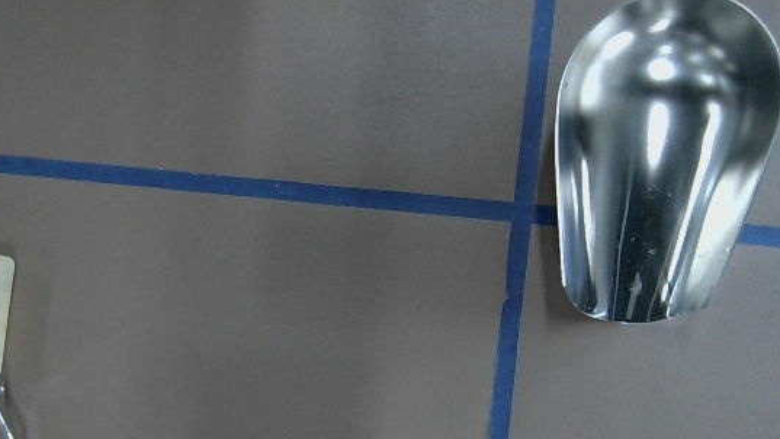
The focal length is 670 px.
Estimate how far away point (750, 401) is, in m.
0.33
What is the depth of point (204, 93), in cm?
35.1
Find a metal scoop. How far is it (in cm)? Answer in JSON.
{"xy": [664, 150], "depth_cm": 30.1}
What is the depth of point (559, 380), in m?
0.33
